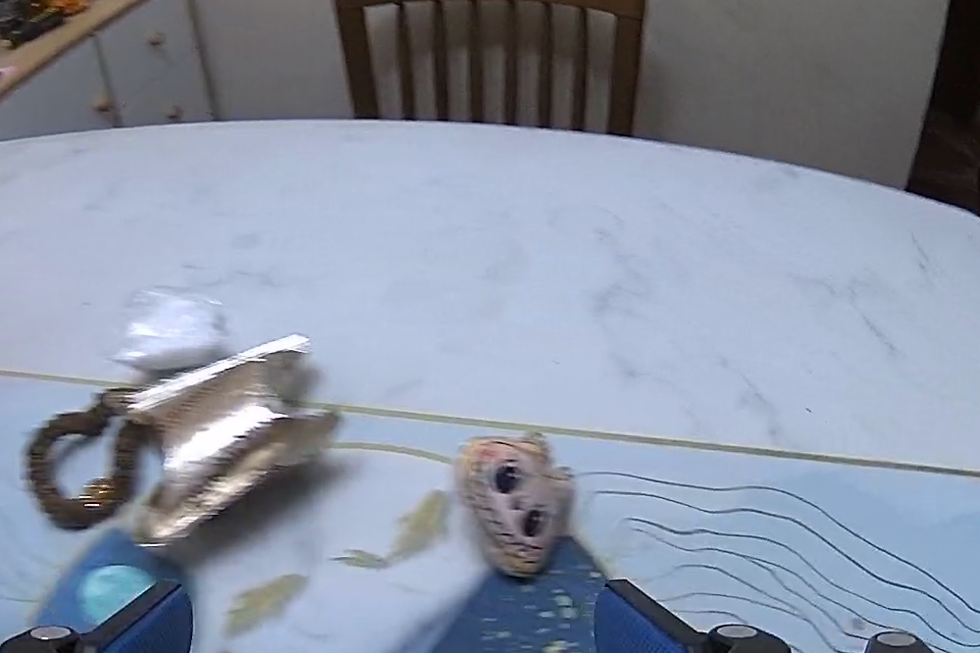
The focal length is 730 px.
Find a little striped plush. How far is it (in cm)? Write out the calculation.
Position in the image: (515, 503)
Edges: (511, 436), (518, 578)
Apparent size = sqrt((518 - 511)**2 + (578 - 436)**2) = 142 px
Physical size ~ 5.2 cm
Distance = focal length * physical size / apparent size = 730 * 5.2 / 142 = 26.7 cm
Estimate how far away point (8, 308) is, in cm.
42.5
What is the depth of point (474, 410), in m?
0.328
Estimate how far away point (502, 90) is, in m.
1.049
